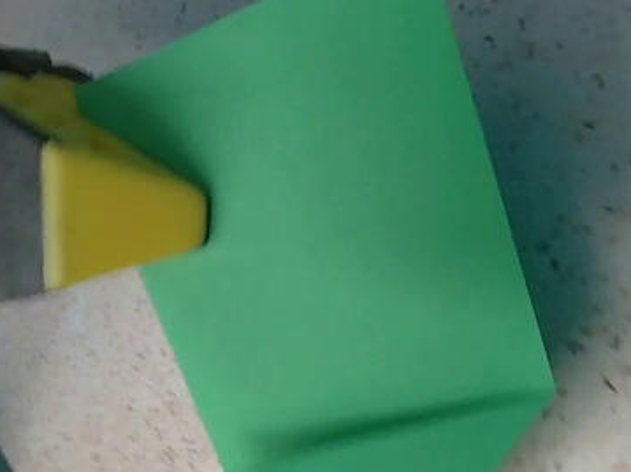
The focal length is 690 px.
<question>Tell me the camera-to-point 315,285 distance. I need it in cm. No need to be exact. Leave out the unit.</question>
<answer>16</answer>
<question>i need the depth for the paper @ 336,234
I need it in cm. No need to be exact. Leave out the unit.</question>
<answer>16</answer>
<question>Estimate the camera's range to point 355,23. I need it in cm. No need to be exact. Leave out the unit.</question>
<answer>14</answer>
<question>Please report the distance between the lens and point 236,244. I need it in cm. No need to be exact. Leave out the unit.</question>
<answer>17</answer>
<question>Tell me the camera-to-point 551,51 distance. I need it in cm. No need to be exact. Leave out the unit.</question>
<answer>18</answer>
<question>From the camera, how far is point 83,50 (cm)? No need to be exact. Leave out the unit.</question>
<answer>40</answer>
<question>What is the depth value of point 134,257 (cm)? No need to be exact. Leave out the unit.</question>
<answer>16</answer>
